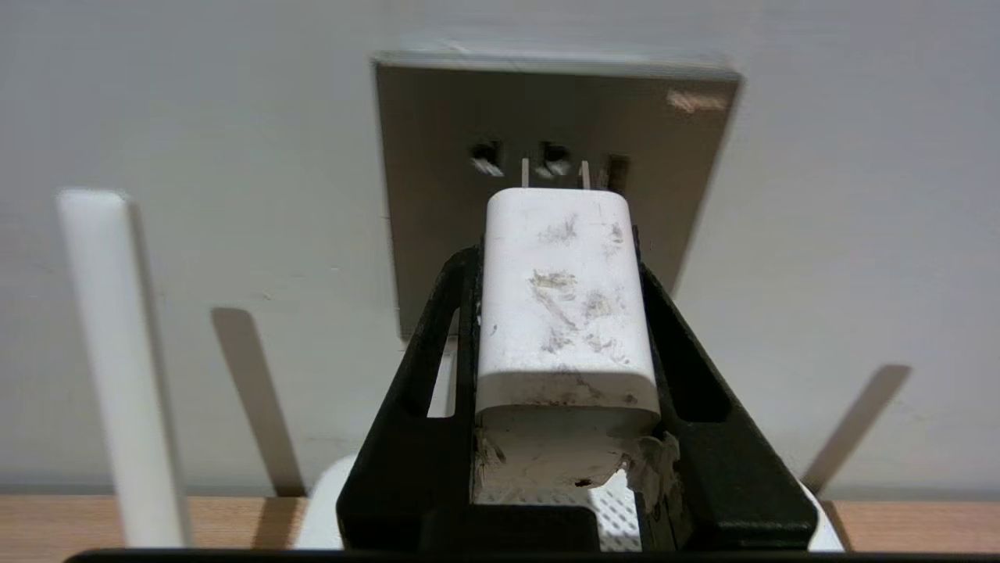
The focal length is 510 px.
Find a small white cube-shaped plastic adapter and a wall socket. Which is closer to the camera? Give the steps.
Small white cube-shaped plastic adapter: pixel (567, 401), depth ≈ 8.4 cm
Wall socket: pixel (633, 116), depth ≈ 12.8 cm
Compare the depths: 8.4 < 12.8
Answer: small white cube-shaped plastic adapter
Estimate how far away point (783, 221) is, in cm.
15.9
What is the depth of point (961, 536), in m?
0.25
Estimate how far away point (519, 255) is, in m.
0.10
